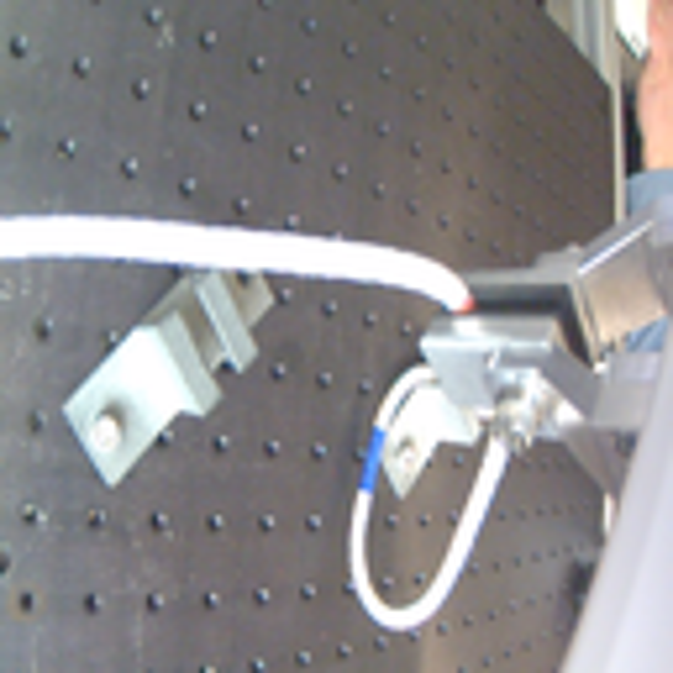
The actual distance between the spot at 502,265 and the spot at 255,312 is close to 184 mm.
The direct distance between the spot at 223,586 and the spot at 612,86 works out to 474 mm.
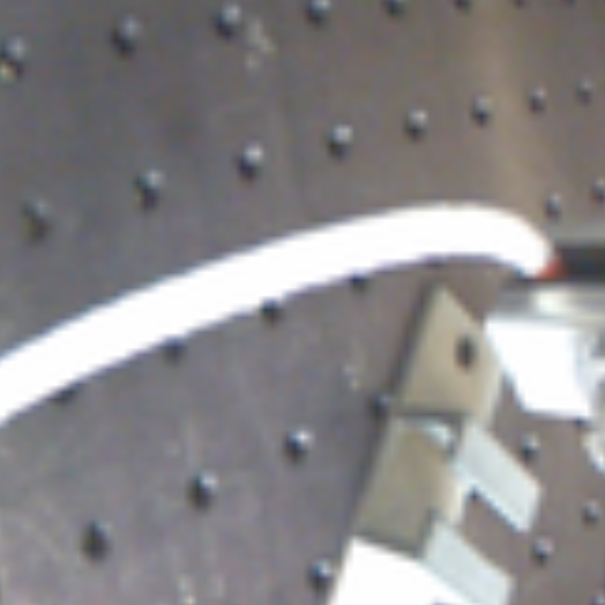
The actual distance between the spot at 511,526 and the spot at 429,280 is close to 61 mm.
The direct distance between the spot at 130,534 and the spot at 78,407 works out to 23 mm.
